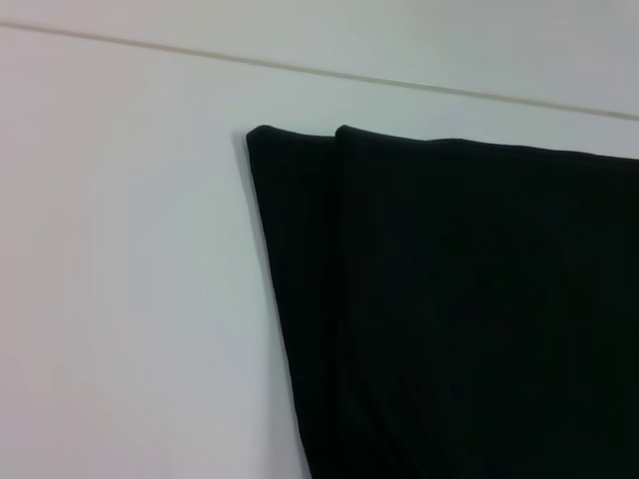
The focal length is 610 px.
- how far away is the spot at pixel (52, 295) from the camera in this shot
a. 46.2 cm
b. 9.9 cm
c. 21.4 cm
- c
- Please tell me the depth of the spot at pixel (522, 451) as seen from the camera.
a. 44.0 cm
b. 13.6 cm
c. 24.5 cm
- c
- Would you say the spot at pixel (624, 83) sits under 20 cm away from the camera?
a. No
b. Yes
- a
- From where the camera is, is the spot at pixel (517, 438) the more distant one compared to the spot at pixel (164, 409)?
a. No
b. Yes
- b
- Is the spot at pixel (508, 454) less than 30 cm from the camera?
a. No
b. Yes
- b
- Say the depth of the spot at pixel (37, 136).
a. 14.0 cm
b. 24.8 cm
- b
